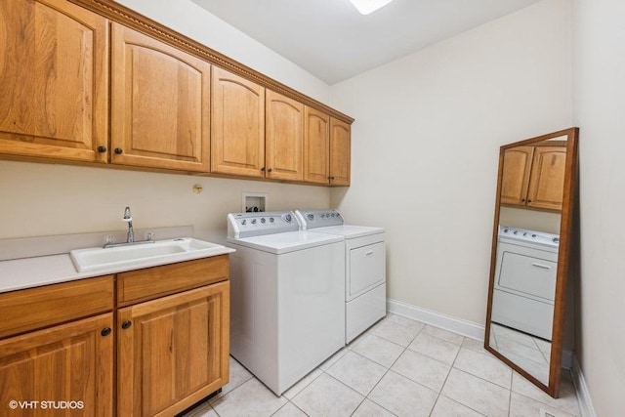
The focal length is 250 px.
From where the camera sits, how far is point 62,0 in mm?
1125

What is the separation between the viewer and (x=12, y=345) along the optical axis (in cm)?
85

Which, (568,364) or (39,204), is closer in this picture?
(39,204)

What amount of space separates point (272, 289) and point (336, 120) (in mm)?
1927

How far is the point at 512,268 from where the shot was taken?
185 cm

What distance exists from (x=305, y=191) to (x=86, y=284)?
6.68 ft

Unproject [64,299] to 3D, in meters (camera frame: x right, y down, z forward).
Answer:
(-0.94, 0.35, 0.95)

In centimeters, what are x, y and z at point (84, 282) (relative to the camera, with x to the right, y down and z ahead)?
(-90, 29, 99)

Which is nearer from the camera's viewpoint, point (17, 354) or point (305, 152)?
point (17, 354)

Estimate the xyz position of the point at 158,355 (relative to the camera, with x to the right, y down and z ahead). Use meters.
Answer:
(-0.73, 0.70, 1.19)

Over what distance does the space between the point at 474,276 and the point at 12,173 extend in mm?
3100

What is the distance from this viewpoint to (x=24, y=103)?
3.45 ft

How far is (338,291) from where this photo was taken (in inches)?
74.7

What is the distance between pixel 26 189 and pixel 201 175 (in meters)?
0.88

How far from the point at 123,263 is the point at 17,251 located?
0.65 m

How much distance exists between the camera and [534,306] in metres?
1.69

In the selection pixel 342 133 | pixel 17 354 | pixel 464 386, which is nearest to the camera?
pixel 17 354

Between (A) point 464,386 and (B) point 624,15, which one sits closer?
(B) point 624,15

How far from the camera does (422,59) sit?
7.72 feet

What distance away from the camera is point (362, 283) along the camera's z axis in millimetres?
2141

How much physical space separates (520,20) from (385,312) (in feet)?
8.70

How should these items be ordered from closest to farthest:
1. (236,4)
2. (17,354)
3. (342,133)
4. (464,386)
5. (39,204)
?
(17,354)
(39,204)
(464,386)
(236,4)
(342,133)

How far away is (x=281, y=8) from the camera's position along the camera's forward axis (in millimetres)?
1888
